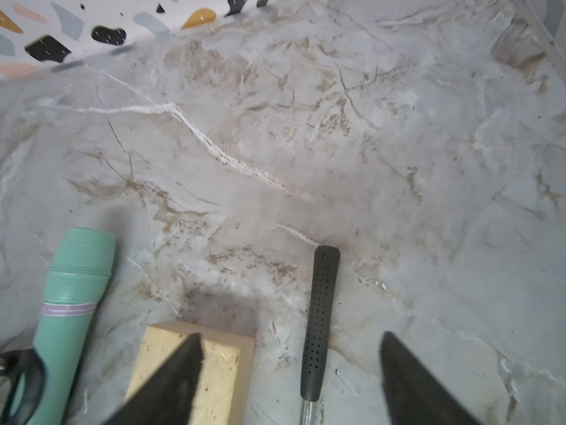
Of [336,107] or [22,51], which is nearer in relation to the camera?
[336,107]

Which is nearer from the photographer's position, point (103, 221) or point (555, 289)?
point (555, 289)

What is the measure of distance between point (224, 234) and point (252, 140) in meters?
0.102

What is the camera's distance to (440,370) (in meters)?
0.175

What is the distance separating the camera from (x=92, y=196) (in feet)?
0.925

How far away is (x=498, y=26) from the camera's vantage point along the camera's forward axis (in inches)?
9.78

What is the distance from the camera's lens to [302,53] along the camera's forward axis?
0.287 meters

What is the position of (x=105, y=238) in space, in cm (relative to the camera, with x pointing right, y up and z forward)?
(-16.6, -2.2, 23.0)

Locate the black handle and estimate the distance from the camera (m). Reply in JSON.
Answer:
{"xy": [319, 316], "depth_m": 0.187}

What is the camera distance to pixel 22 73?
393 millimetres

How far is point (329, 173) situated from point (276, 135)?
72mm

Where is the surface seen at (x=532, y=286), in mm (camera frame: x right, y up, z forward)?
(195, -54, 178)

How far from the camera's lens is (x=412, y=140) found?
230mm

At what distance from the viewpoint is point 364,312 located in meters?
0.196

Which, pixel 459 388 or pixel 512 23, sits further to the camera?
pixel 512 23

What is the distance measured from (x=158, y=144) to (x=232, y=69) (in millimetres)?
125

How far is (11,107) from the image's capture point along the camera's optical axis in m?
0.356

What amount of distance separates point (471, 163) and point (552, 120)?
0.084 m
